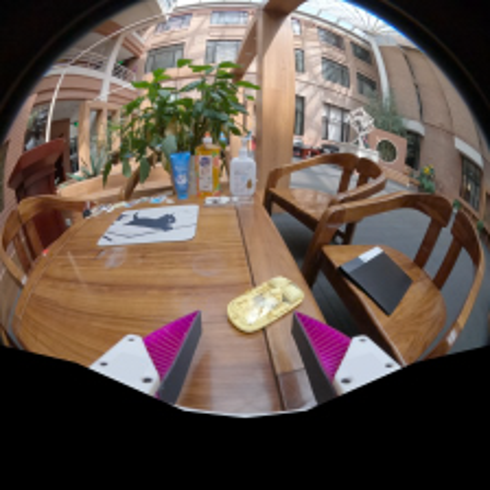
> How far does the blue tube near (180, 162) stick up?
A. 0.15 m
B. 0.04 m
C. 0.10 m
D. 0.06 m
A
